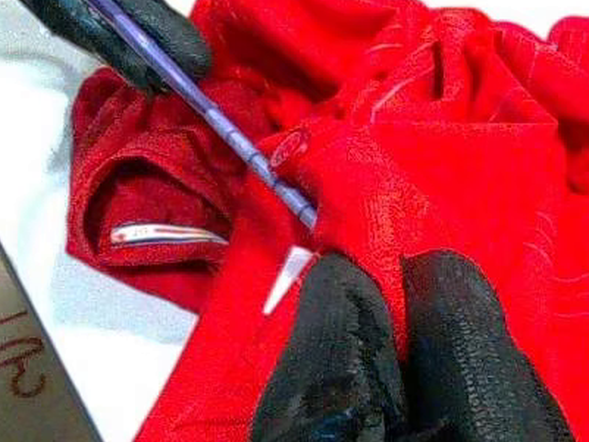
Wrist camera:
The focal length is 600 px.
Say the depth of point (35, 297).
10.2 in
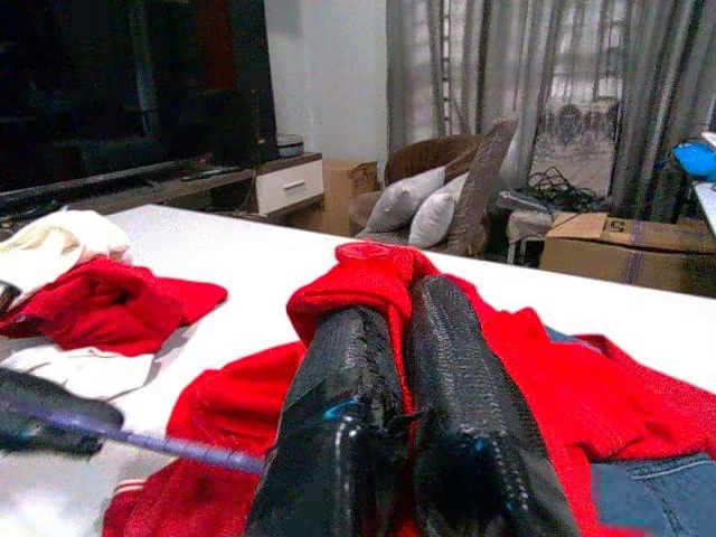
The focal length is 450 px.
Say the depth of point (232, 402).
12.8 in
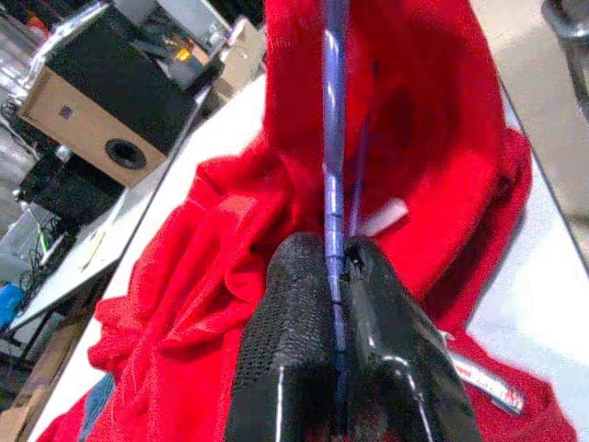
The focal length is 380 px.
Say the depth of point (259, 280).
7.2 in
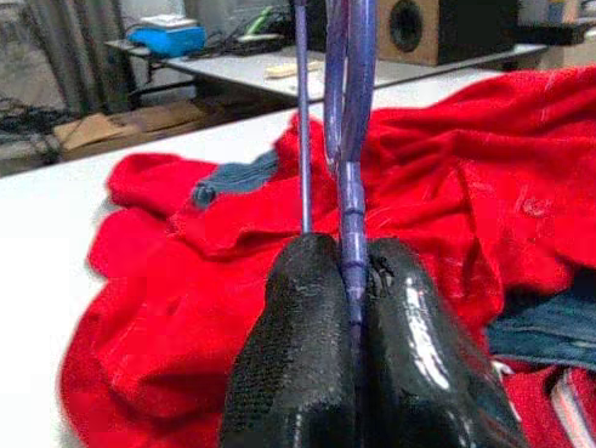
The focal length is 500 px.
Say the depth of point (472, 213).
9.3 in
